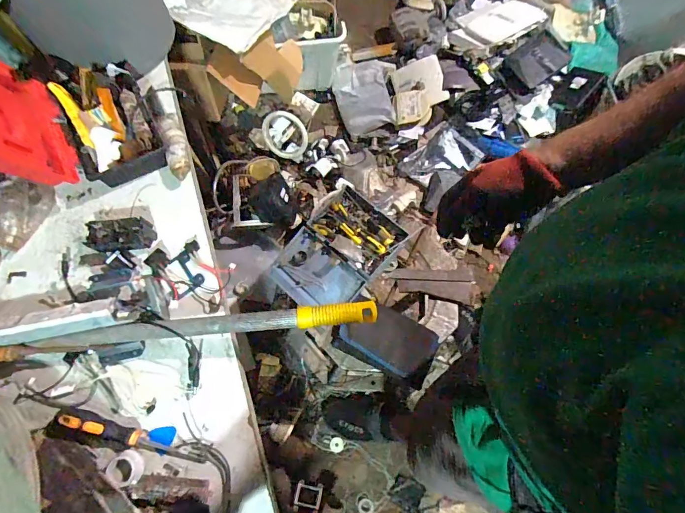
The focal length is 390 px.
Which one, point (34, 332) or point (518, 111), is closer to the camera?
point (34, 332)

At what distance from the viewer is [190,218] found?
632mm

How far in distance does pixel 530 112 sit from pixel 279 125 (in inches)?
34.89

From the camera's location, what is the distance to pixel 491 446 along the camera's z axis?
47.1 cm

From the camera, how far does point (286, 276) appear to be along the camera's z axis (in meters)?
0.954

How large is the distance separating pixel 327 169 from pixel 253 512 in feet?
3.474

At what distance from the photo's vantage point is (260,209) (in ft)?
4.275

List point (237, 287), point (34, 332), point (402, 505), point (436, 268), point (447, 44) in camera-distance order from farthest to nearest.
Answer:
point (447, 44)
point (237, 287)
point (402, 505)
point (436, 268)
point (34, 332)

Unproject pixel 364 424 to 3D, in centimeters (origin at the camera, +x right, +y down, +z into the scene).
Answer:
(6.6, 49.6, 115.9)

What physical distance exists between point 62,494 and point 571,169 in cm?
73.6

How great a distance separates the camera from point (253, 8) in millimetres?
1026

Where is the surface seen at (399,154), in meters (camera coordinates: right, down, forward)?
(0.208, -0.373, 1.430)

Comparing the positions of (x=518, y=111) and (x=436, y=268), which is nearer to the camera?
(x=436, y=268)

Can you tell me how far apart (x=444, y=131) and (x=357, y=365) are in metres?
0.923

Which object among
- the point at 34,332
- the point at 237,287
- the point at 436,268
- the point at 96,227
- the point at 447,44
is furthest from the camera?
the point at 447,44

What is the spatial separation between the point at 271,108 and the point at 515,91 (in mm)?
885

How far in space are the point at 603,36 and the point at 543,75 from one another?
32.1 cm

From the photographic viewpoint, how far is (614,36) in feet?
4.765

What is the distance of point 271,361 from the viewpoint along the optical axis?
1.202 metres

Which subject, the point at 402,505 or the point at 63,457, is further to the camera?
the point at 402,505

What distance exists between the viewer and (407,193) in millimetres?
1392

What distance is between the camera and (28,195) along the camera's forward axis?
612mm

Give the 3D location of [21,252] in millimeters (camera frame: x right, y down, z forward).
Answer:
(-503, -6, 613)
